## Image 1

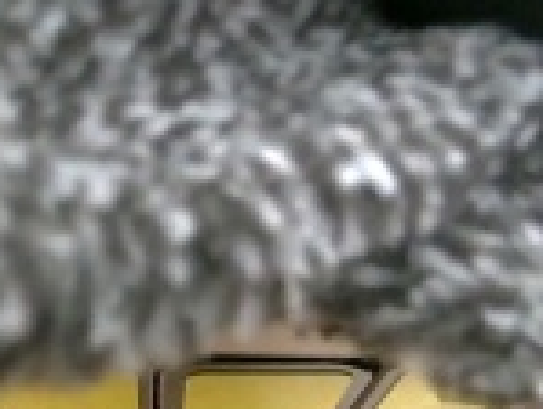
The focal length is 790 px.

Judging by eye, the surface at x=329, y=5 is 0.045 m from the camera.
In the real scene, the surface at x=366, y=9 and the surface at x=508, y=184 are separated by 0.013 m, point to point.
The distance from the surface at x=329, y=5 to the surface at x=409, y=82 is 0.007 m.
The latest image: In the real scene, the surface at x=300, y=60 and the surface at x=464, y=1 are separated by 0.009 m, point to point.
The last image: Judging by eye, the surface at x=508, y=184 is 0.048 m from the camera.
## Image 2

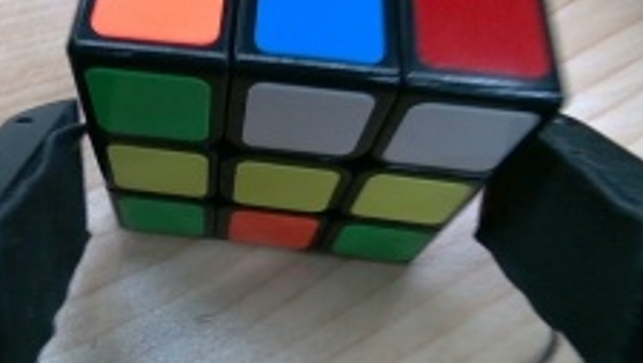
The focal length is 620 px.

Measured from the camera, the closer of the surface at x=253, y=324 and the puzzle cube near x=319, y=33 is the puzzle cube near x=319, y=33.
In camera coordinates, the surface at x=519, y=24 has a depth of 0.068 m.
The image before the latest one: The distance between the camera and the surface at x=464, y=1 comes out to 0.043 m.
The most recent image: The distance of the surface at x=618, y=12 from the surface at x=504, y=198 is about 0.087 m.
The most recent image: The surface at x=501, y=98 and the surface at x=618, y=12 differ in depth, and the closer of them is the surface at x=501, y=98.
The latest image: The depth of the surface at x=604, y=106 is 0.144 m.
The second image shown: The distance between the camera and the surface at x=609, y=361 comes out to 0.078 m.
